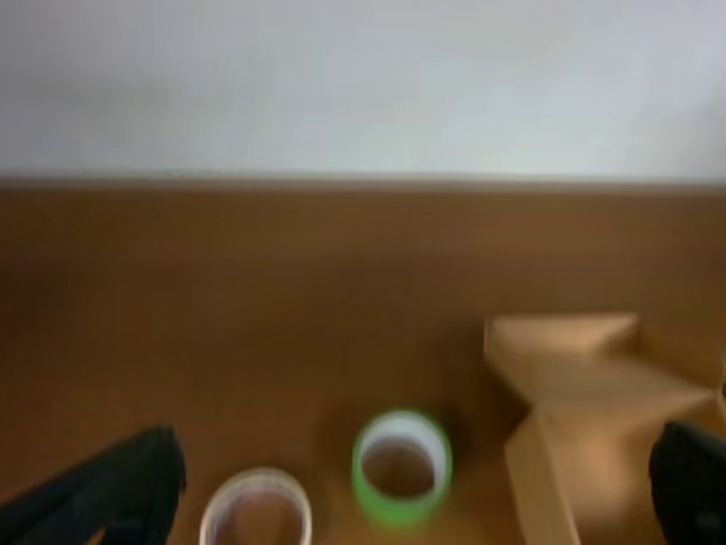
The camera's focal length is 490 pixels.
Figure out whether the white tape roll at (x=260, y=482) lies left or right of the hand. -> Left
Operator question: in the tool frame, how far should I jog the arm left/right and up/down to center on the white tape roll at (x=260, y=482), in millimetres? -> Left: 146 millimetres and down: 289 millimetres
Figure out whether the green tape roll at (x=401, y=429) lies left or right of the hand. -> Left
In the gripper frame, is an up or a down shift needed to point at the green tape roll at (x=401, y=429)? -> Down
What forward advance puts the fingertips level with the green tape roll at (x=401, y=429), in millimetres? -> 293 millimetres
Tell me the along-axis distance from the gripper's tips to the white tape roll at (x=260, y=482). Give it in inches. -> 9.4 inches
